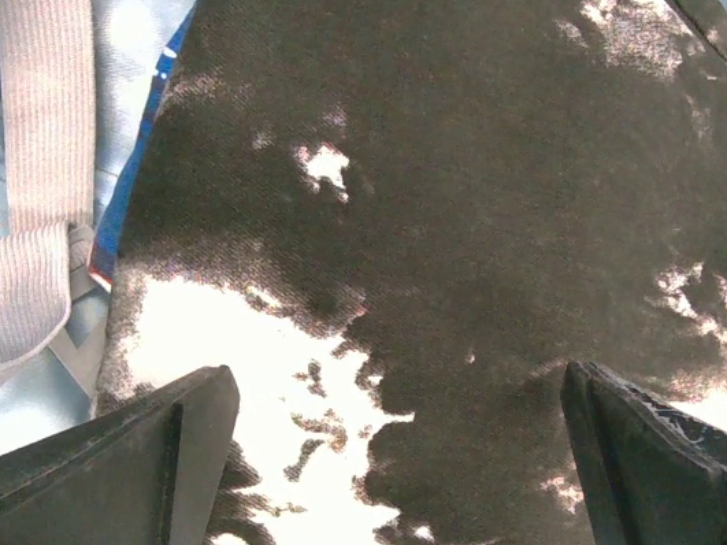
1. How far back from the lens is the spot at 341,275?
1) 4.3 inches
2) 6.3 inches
2
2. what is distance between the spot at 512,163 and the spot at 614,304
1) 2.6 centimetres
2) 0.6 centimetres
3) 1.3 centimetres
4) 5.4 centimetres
4
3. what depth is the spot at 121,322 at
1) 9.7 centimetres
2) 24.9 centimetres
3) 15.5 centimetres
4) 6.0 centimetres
3
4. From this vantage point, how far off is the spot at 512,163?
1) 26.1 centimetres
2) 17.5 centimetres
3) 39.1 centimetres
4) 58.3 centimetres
2
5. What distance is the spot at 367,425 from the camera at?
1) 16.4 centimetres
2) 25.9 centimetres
1
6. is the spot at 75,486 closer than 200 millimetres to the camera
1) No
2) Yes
2
